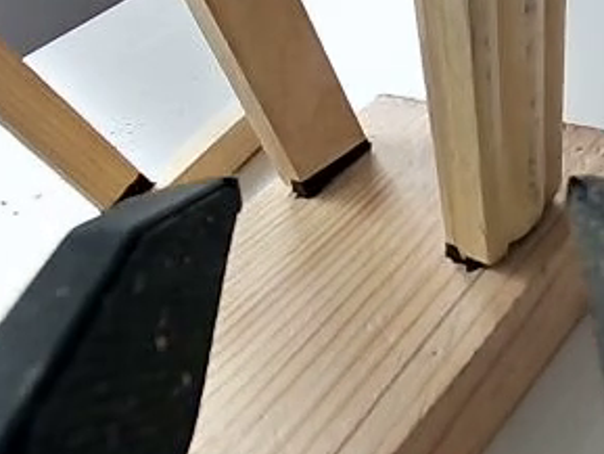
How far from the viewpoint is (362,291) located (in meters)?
0.20

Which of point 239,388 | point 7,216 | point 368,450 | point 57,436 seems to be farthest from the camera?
point 7,216

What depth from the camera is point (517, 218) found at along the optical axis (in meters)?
0.17

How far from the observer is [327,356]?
0.18m

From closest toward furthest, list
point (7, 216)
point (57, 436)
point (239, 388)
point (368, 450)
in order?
point (57, 436)
point (368, 450)
point (239, 388)
point (7, 216)

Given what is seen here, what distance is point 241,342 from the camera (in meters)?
0.21

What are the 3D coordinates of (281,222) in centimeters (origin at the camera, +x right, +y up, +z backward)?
(-0.7, 0.2, -24.7)

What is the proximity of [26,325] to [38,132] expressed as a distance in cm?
24.0

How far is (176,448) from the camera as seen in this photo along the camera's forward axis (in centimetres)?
8.9

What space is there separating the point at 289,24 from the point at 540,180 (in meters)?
0.12

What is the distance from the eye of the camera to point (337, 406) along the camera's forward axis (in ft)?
0.56

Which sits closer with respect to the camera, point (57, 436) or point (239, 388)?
point (57, 436)

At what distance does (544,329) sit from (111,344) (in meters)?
0.13

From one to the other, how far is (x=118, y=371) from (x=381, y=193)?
164 mm

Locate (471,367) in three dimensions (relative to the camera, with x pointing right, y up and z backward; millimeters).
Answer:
(42, -35, -157)

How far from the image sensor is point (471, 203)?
16.5cm

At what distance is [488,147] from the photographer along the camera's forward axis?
0.501ft

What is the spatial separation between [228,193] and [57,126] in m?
0.21

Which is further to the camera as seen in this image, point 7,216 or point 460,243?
point 7,216

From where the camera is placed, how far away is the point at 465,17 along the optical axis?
13.2 centimetres

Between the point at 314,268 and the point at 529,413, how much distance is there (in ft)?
0.27

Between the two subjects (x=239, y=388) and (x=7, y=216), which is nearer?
(x=239, y=388)

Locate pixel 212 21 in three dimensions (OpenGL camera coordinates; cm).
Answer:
(-3.2, 7.3, -23.0)
